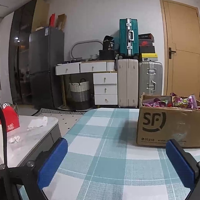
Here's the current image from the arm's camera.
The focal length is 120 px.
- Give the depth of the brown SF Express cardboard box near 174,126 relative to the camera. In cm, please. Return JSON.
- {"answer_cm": 21.6}
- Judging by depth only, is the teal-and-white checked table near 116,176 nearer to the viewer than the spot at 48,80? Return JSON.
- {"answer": true}
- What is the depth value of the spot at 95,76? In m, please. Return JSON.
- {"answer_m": 1.699}
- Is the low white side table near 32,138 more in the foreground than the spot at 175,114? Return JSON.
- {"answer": false}
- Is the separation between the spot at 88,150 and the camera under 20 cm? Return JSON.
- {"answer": false}
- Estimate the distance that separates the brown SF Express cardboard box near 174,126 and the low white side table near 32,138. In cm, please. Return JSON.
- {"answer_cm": 55.2}
